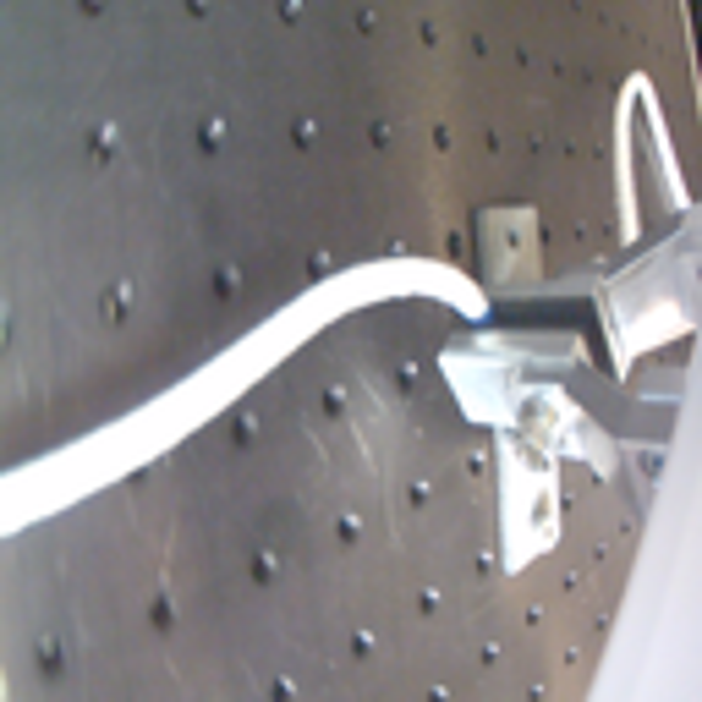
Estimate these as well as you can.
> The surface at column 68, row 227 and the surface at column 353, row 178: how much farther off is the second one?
4.2 cm.
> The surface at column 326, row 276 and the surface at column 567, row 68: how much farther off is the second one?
7.3 cm.
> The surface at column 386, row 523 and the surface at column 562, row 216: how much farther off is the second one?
5.5 cm.
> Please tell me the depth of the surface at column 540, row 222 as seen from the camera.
19.5 cm.
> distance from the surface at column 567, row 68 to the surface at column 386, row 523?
15.8 cm.
